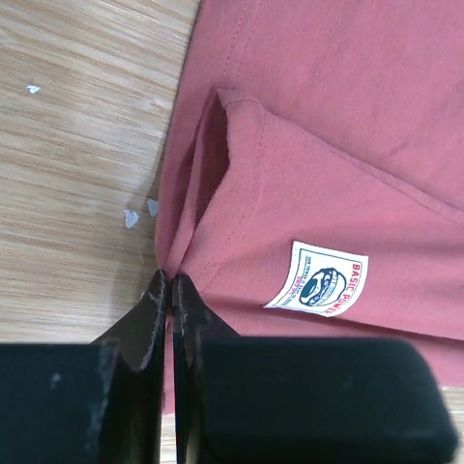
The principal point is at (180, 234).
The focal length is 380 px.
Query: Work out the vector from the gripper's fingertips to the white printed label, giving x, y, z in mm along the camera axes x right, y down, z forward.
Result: (70, 4, 25)
